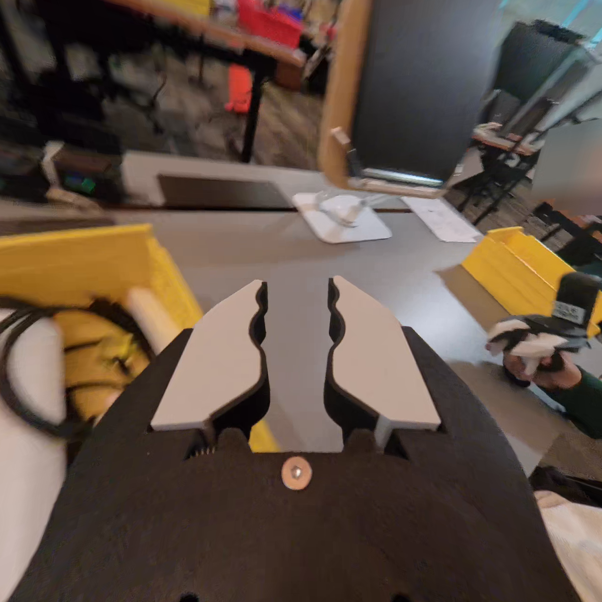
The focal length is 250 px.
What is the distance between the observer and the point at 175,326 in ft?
0.851

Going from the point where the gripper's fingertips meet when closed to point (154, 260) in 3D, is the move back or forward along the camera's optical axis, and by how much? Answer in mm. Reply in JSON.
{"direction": "forward", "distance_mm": 118}

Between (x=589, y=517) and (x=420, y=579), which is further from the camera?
(x=589, y=517)

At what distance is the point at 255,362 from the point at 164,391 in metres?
0.026

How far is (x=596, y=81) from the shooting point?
4.636 m

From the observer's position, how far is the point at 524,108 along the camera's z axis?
1037 mm

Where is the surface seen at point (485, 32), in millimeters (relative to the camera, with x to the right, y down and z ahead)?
(303, -441, 415)

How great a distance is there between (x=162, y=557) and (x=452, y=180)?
2.178ft

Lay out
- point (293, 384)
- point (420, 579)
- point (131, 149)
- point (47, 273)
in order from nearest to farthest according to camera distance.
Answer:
point (420, 579), point (47, 273), point (293, 384), point (131, 149)

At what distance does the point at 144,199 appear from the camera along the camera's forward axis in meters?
0.422

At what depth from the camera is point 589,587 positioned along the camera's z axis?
0.281m

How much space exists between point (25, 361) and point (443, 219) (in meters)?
0.972

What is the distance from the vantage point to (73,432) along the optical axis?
0.591 ft

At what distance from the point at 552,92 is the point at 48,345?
170.8 centimetres

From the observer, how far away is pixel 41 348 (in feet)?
0.644

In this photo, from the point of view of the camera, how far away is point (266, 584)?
38 mm

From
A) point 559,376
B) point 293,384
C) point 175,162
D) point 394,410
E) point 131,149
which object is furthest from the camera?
point 131,149

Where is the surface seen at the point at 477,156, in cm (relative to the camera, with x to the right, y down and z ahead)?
(196.0, -161.1, 281.1)

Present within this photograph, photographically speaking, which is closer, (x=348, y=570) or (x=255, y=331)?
(x=348, y=570)

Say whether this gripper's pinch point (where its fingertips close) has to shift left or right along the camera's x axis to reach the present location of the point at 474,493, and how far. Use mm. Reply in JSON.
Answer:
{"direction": "right", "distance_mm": 36}

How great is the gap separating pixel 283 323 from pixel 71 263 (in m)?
0.240

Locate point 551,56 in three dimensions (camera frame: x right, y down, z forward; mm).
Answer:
(3923, -3825, 3953)

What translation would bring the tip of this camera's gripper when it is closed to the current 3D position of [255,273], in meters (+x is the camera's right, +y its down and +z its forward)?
(-0.072, -0.035, 0.264)

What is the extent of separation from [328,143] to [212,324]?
375mm

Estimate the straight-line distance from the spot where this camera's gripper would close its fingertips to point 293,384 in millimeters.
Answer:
208

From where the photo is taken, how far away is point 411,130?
1.366ft

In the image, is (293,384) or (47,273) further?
(293,384)
